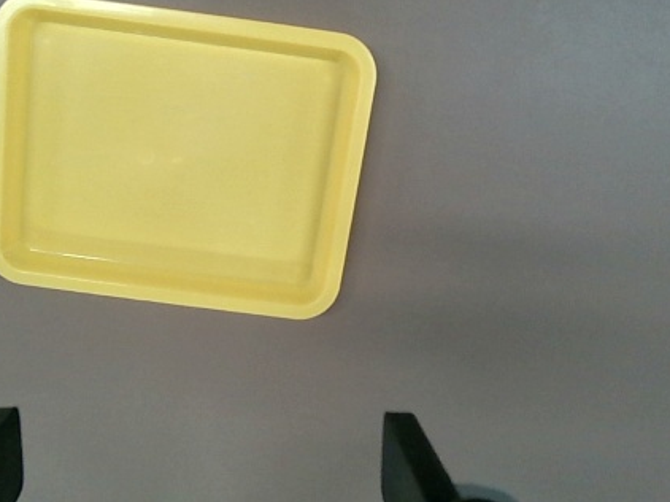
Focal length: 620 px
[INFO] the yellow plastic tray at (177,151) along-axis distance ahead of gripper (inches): 16.5
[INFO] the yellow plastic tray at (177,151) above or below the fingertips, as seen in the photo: above
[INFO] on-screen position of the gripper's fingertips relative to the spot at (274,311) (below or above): below
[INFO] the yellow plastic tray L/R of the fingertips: left
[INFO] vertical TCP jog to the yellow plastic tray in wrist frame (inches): up: 2.3
